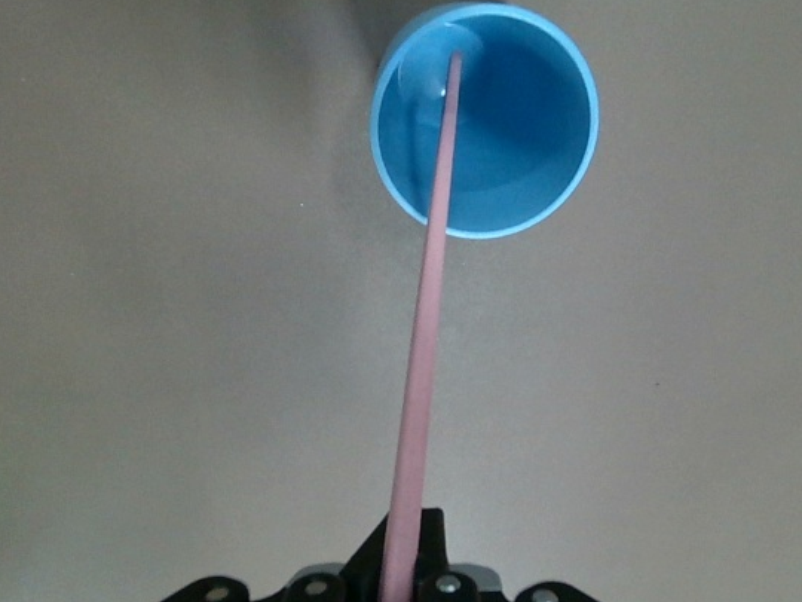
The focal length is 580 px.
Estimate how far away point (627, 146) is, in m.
0.308
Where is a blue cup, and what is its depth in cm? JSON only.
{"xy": [526, 137], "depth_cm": 23.9}
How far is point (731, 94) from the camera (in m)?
0.300
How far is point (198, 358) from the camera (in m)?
0.346
